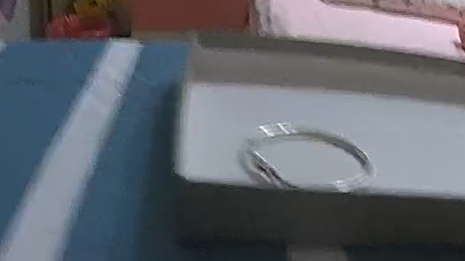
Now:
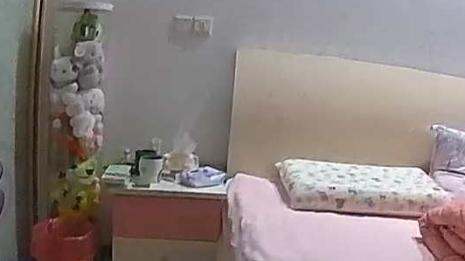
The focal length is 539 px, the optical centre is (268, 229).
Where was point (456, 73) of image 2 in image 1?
out of view
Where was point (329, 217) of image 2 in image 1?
[365, 14]
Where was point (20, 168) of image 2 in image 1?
out of view
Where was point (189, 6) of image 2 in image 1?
out of view
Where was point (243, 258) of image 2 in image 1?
hidden
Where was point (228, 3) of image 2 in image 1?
out of view
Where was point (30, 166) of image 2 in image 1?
out of view
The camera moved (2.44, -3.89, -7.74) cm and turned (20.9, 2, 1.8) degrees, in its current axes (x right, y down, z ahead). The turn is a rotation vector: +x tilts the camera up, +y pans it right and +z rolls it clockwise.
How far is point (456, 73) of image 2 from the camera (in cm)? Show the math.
In image 1: out of view, so can't triangulate
Depth by eye ≈ 238.0 cm
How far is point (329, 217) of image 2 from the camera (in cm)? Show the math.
In image 1: (365, 14)
Lens distortion: too large to triangulate
Depth by eye ≈ 187.7 cm
